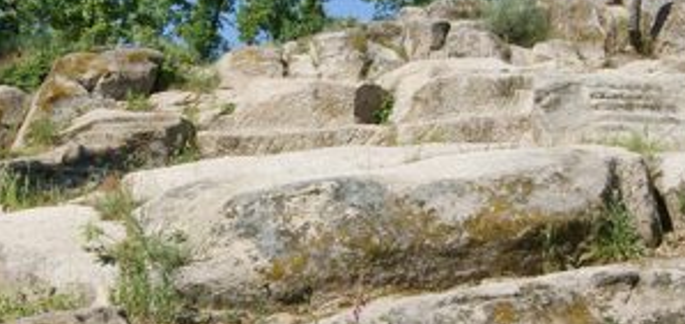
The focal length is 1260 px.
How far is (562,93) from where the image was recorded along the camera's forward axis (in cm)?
1383

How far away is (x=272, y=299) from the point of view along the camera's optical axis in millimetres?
7719

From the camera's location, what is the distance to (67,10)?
29.2 meters

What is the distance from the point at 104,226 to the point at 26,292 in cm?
110

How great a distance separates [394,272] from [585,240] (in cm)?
132

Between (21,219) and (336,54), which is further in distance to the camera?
(336,54)

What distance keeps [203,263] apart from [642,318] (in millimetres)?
2696

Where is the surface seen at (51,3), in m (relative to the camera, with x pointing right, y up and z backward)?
(-6.83, 3.72, -29.38)

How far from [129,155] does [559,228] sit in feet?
21.3

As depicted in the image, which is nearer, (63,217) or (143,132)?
(63,217)

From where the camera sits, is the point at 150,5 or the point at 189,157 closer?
the point at 189,157

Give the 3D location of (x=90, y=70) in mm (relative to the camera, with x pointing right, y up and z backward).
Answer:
(-3555, 1297, -17666)

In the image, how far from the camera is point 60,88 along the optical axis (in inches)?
662

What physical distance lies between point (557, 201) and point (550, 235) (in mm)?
276

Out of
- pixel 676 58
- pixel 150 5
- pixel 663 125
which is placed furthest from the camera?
pixel 150 5

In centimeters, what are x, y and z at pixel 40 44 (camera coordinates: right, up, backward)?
(-582, 226, -2406)

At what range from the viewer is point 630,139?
33.5ft

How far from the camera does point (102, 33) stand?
91.3 ft

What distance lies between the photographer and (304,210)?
316 inches

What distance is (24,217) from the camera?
30.6ft

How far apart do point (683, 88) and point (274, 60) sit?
6.45 m

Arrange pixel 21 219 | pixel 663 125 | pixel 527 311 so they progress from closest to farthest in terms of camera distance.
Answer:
1. pixel 527 311
2. pixel 21 219
3. pixel 663 125

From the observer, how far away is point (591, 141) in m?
11.1
